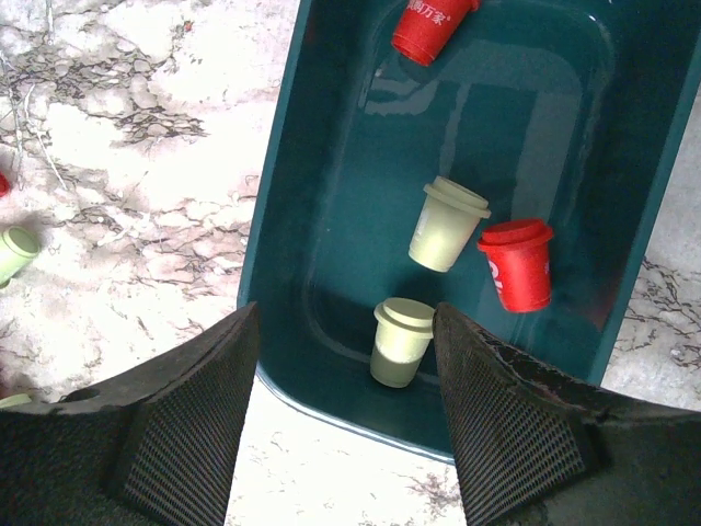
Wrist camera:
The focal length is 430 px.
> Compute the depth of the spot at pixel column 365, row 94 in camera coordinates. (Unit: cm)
24.7
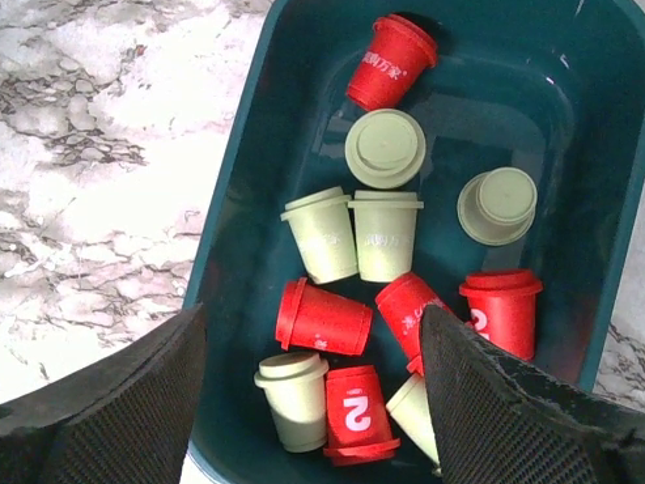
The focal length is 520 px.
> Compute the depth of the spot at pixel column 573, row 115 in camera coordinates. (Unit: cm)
25.6
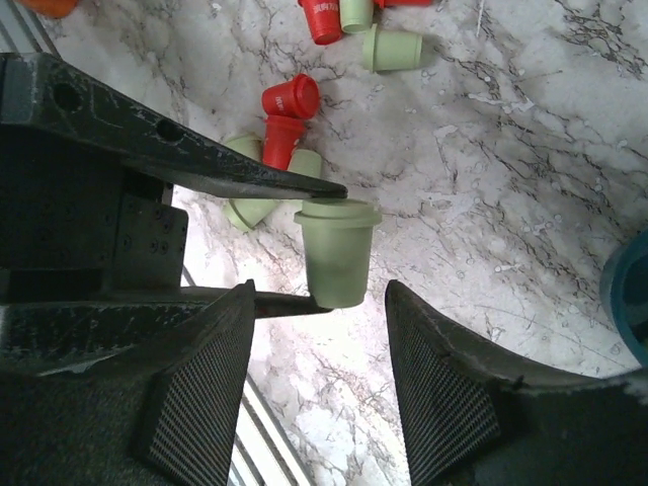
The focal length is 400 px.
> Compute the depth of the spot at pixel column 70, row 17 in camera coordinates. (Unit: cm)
45.1
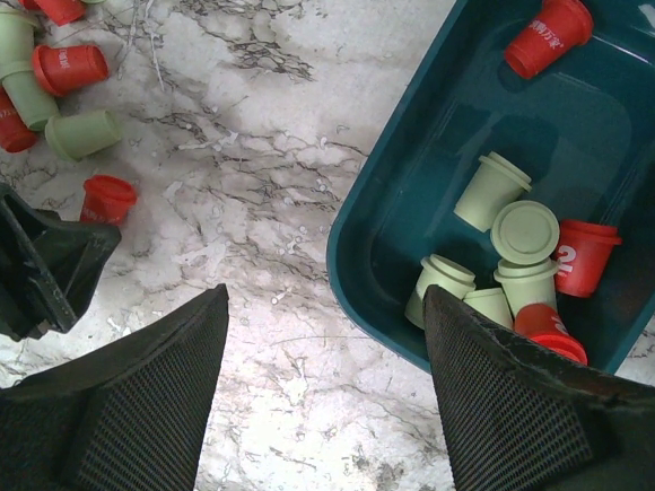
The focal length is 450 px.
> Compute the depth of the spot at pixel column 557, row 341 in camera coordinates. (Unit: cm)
22.5
